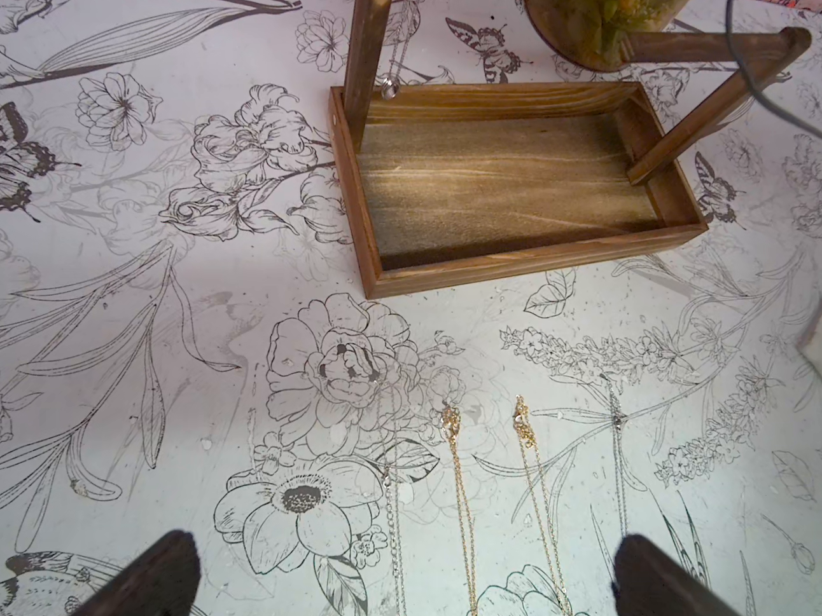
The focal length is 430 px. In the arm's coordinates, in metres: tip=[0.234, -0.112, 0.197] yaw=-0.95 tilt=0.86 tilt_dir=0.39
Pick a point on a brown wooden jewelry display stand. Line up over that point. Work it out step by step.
Brown wooden jewelry display stand: at (497, 181)
Spot straight below the gripper: (331, 514)
Offset right in the image: about 0.128 m
Offset up in the image: about 0.249 m
Image right, in the arm's axes = (cos(yaw), sin(yaw)) = (cos(-0.95), sin(-0.95)) = (0.582, -0.813)
Image up, in the arm's axes = (-sin(yaw), cos(yaw)) = (0.813, 0.582)
Move = offset right * image right + offset up * image up = 0.128 * (0.582, -0.813) + 0.249 * (0.813, 0.582) = (0.277, 0.041) m
New position = tip + move = (0.234, -0.112) + (0.277, 0.041) = (0.511, -0.071) m
Length of the move = sqrt(0.277^2 + 0.041^2) = 0.280 m
Already lined up (within 0.02 m)? 0.280 >= 0.02, so no
